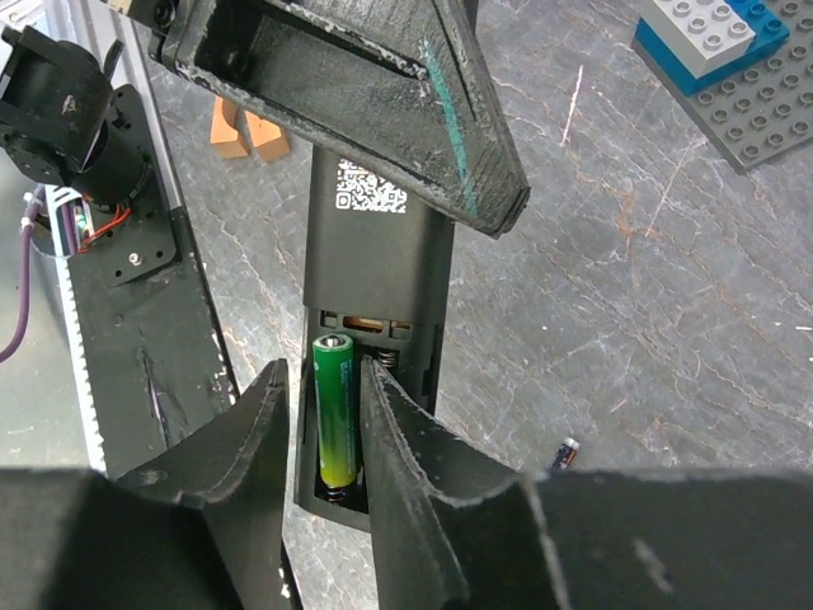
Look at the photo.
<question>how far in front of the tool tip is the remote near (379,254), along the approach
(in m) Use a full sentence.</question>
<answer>The approach depth from the fingertips to the remote near (379,254) is about 0.015 meters.</answer>
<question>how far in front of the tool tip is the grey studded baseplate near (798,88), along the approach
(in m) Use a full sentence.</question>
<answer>The approach depth from the fingertips to the grey studded baseplate near (798,88) is about 0.259 meters.</answer>
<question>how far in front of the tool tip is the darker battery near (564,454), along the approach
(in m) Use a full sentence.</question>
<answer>The approach depth from the fingertips to the darker battery near (564,454) is about 0.062 meters.</answer>
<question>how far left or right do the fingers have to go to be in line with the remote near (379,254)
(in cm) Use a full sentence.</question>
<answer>To line the gripper up with the remote near (379,254), it needs to move 1.4 centimeters to the right.</answer>
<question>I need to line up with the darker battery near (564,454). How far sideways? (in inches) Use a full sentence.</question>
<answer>Lining my fingers up with the darker battery near (564,454) takes a sideways move of 5.8 inches to the right.</answer>
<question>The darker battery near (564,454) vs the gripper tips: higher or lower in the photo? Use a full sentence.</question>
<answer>The darker battery near (564,454) is lower in the photo.</answer>
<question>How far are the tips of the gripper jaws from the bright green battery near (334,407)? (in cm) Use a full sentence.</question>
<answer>Right now, the bright green battery near (334,407) is 1.2 centimeters from the gripper tips.</answer>
